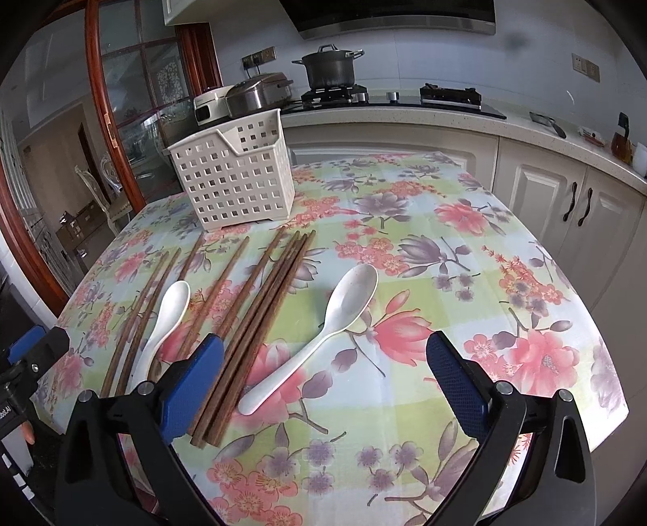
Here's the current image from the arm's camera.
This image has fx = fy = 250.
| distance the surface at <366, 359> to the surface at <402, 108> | 64.5 cm |
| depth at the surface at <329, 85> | 75.9 cm |
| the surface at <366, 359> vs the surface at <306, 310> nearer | the surface at <366, 359> |
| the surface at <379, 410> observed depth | 14.5 cm |
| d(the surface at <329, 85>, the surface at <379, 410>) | 99.4 cm |
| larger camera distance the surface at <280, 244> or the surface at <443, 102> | the surface at <443, 102> |
